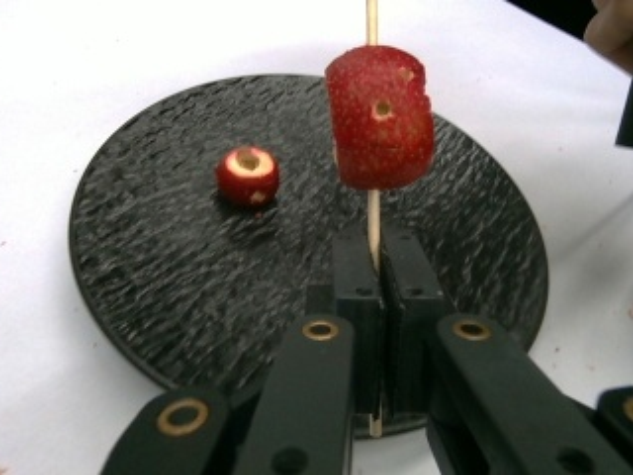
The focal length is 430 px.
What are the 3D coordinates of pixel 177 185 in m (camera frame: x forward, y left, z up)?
(0.200, 0.065, 0.024)

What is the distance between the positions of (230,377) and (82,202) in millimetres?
95

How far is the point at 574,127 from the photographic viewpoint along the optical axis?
31.6cm

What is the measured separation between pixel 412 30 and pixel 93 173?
31.6 cm

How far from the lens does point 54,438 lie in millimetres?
140

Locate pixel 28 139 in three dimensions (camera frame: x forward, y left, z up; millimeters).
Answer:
(226, 150, 51)

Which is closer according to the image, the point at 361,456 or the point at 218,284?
the point at 361,456

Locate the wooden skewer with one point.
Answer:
[372,220]

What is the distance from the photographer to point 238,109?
24.1cm

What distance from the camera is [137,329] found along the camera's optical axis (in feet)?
0.473

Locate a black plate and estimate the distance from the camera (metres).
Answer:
[153, 287], 0.160 metres

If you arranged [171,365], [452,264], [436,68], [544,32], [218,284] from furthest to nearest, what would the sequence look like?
[544,32] > [436,68] > [452,264] > [218,284] > [171,365]

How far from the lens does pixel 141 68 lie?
283mm

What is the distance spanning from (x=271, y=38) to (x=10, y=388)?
0.287m

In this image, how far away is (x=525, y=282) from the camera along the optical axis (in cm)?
18.3

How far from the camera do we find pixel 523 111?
1.048 feet

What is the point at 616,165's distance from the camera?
290mm

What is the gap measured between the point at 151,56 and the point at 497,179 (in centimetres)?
23.8

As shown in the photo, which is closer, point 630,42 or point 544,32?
point 630,42
